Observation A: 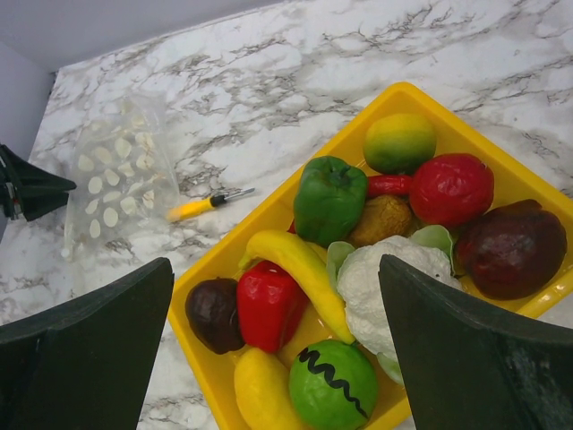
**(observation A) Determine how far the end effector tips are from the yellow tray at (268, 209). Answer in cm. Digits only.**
24.5

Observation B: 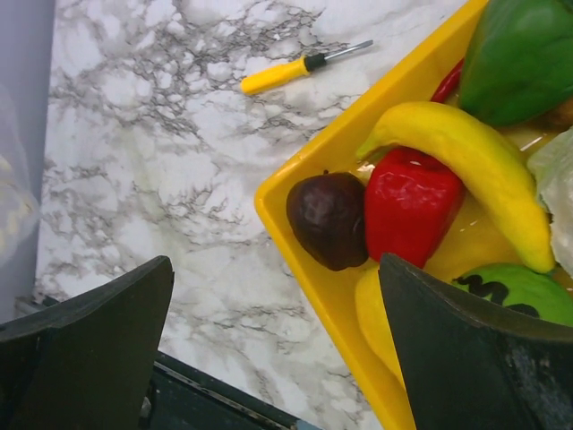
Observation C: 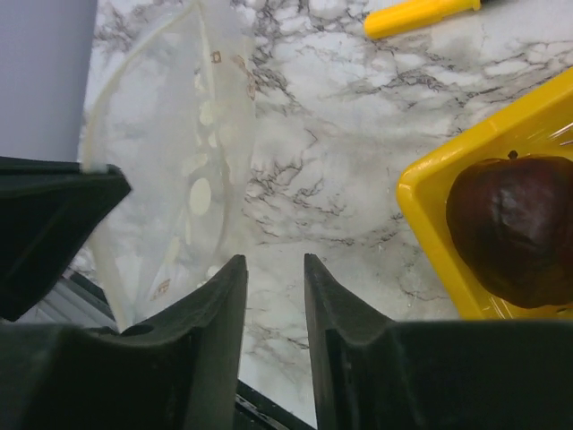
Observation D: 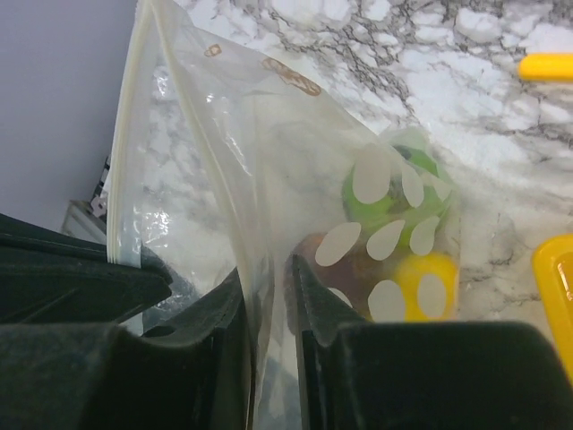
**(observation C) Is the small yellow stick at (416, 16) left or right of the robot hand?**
right

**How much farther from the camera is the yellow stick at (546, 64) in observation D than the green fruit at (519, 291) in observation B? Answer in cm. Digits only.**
4.2

